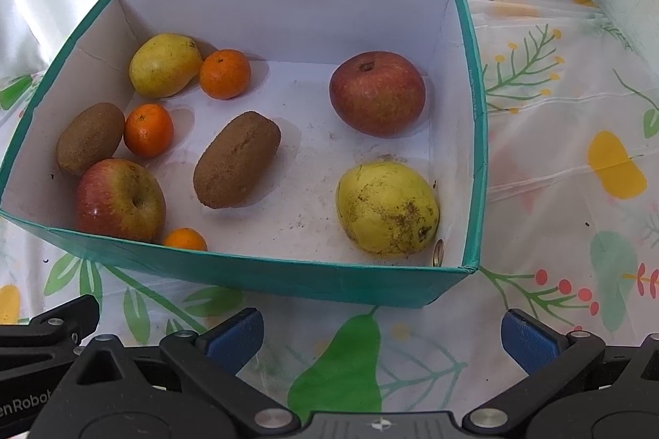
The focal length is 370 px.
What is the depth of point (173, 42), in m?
0.237
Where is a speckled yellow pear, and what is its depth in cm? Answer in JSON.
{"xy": [168, 61], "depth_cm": 23.7}
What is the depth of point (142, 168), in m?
0.207
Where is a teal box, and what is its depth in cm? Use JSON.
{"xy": [298, 17], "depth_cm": 24.7}
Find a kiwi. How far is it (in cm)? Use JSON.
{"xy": [230, 167], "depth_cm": 22.0}
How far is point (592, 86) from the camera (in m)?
0.322
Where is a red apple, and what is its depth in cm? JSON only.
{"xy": [376, 90], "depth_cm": 23.1}
